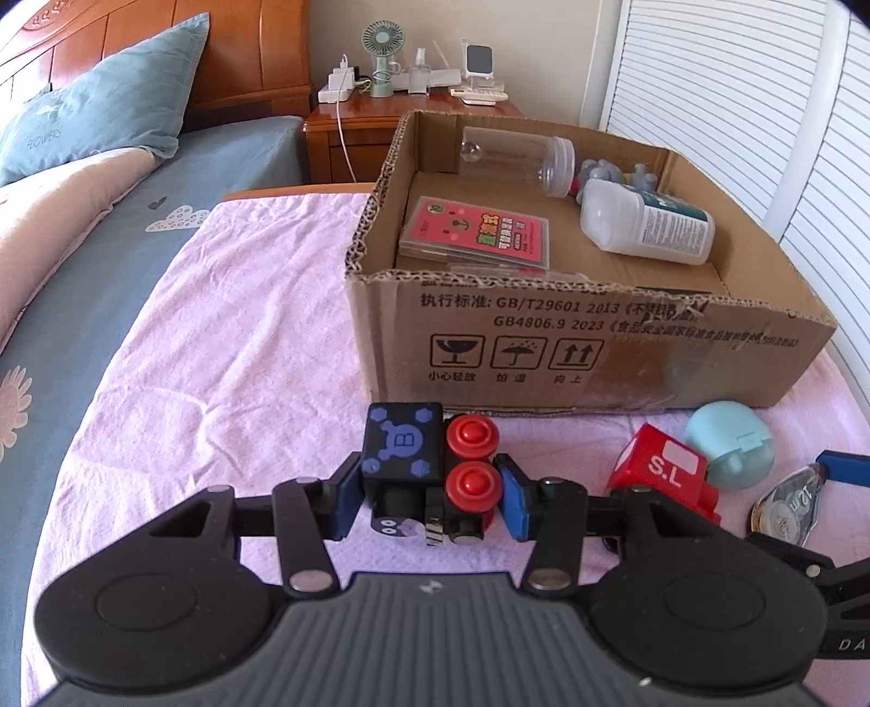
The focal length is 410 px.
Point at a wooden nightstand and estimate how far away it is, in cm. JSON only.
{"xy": [380, 120], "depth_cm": 69.8}
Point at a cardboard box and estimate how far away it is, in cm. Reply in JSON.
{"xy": [598, 336], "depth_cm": 14.6}
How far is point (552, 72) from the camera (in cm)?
92.9
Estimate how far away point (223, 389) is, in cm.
19.2
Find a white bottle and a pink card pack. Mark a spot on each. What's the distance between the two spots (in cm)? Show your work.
White bottle: pixel (646, 229), depth: about 22.0 cm
Pink card pack: pixel (478, 233), depth: about 23.3 cm
Gap across the image: about 10.8 cm
Depth gap = 23.3 - 22.0 = 1.3 cm
Total distance = sqrt(gap across the image^2 + depth gap^2) = sqrt(10.8^2 + 1.3^2) = 10.9 cm
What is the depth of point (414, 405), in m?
0.151
